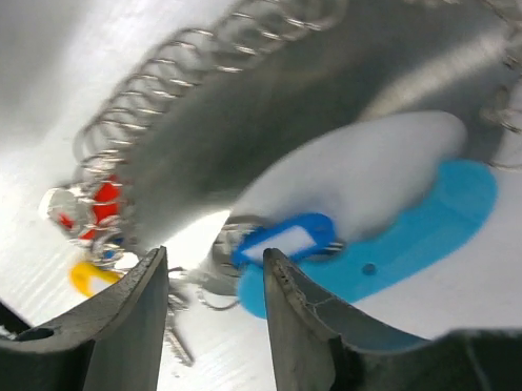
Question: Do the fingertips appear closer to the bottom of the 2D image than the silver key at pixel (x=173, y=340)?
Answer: no

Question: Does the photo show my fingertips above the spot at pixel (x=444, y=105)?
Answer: no

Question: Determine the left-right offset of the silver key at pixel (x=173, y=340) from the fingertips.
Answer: left: 2.4 cm

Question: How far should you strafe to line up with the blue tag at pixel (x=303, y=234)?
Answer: right: 3.8 cm

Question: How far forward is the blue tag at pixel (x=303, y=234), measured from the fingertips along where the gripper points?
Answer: 2.4 cm

